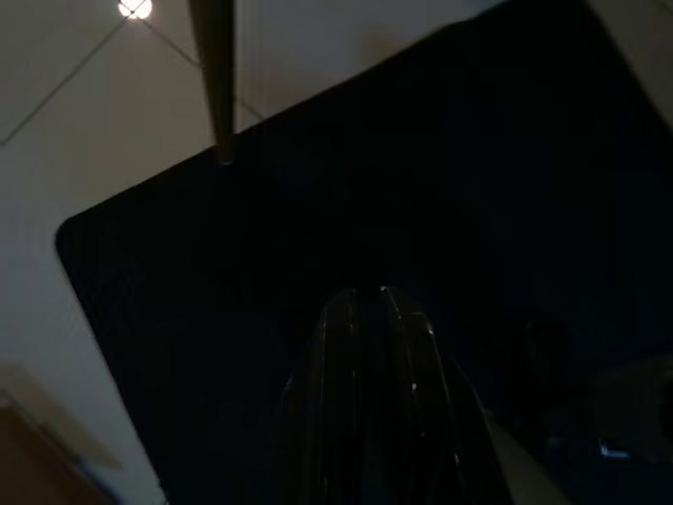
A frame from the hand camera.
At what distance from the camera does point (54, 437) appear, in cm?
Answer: Close to 65.8 centimetres.
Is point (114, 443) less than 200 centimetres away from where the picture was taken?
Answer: Yes
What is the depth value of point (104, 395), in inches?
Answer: I'd say 26.1 inches.
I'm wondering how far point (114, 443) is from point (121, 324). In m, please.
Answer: ~0.183 metres
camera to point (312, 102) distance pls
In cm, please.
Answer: Around 73.7 centimetres.
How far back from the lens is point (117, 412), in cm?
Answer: It's roughly 65.9 centimetres from the lens.
